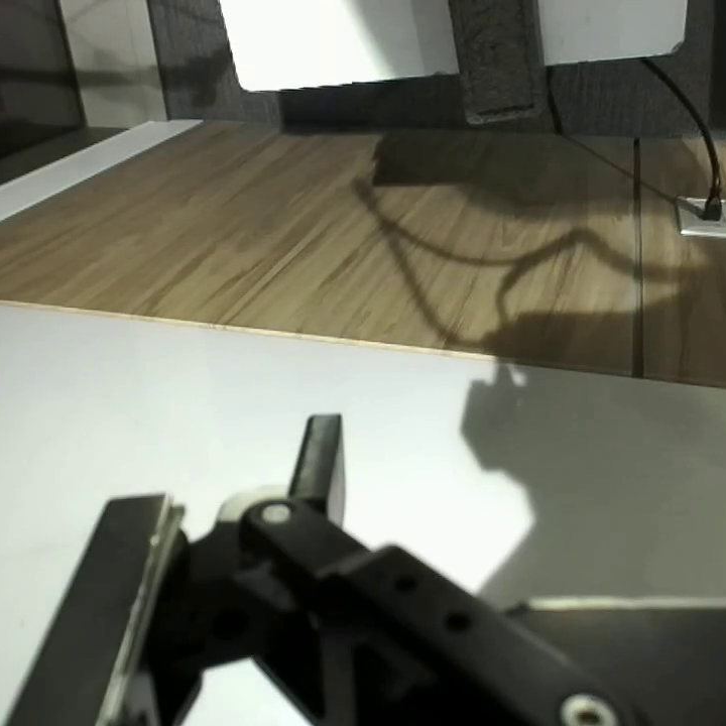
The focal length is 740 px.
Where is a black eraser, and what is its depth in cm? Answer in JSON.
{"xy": [492, 61], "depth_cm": 44.2}
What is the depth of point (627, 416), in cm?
63.4
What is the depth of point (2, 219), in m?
1.10
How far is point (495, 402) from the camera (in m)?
0.66
